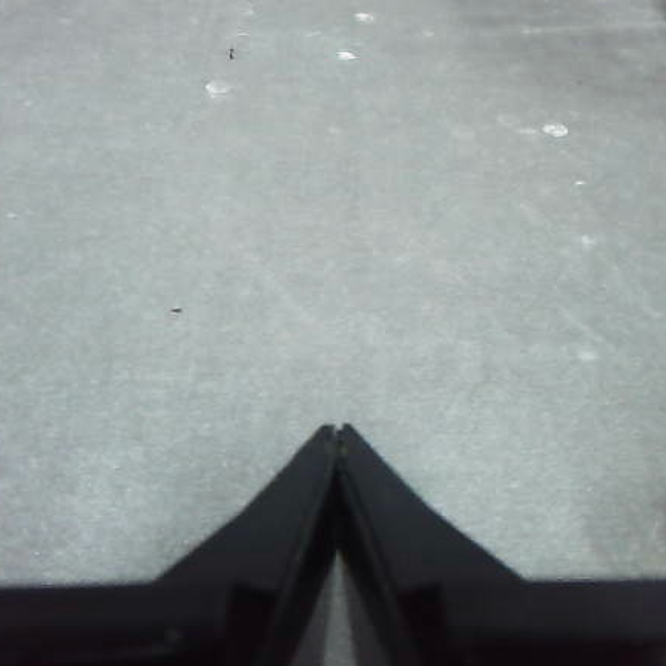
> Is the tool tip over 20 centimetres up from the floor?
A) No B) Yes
A
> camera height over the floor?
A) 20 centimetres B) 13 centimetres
A
